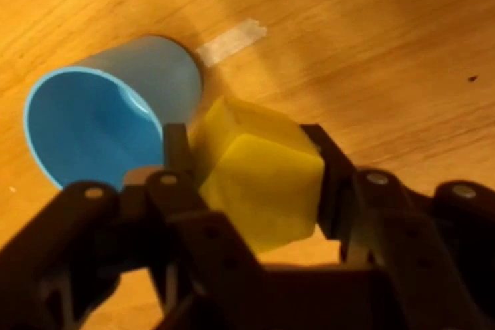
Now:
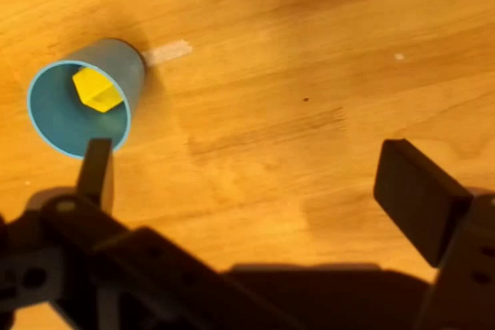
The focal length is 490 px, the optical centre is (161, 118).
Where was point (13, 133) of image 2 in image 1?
hidden
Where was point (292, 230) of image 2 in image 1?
hidden
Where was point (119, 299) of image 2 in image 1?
on the gripper
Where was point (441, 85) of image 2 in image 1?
out of view
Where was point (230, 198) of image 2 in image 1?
hidden
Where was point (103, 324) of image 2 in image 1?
on the gripper
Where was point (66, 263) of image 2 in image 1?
on the gripper
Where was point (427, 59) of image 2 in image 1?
out of view
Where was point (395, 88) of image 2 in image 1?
out of view
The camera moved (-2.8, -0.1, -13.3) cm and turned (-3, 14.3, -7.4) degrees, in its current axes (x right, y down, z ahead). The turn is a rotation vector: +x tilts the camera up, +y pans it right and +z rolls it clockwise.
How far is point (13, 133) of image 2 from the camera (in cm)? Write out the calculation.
Match in image 1: hidden, so can't triangulate
Depth by eye ≈ 48.2 cm
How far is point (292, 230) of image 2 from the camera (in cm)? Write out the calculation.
Match in image 1: hidden, so can't triangulate
Depth by eye ≈ 46.2 cm
